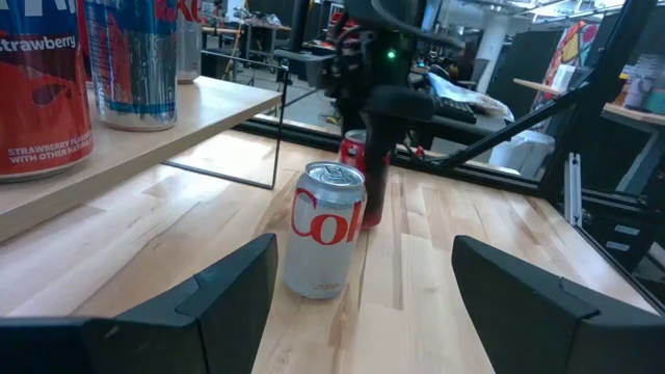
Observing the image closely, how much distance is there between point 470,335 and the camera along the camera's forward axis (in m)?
0.323

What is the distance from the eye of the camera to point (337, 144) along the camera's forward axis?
74.4cm

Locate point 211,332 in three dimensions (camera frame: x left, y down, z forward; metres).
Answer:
(0.023, 0.027, 0.063)

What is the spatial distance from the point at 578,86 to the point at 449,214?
14.36 inches

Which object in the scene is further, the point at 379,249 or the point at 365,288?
the point at 379,249

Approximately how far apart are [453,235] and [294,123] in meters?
0.503

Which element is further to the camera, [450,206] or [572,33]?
[572,33]

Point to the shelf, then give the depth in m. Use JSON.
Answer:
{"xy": [135, 149], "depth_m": 0.213}

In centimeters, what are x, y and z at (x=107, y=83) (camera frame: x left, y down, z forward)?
(15.3, -7.2, 22.4)

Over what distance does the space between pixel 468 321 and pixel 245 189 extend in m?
0.349

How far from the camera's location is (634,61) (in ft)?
7.530

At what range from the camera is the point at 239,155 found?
63.5cm

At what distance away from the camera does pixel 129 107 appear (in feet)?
0.754

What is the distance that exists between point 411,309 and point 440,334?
36mm

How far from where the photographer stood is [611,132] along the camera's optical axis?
221.2 centimetres

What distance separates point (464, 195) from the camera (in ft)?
2.137

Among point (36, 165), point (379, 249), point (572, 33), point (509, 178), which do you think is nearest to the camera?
point (36, 165)

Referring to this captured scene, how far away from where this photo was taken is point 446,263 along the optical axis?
428mm
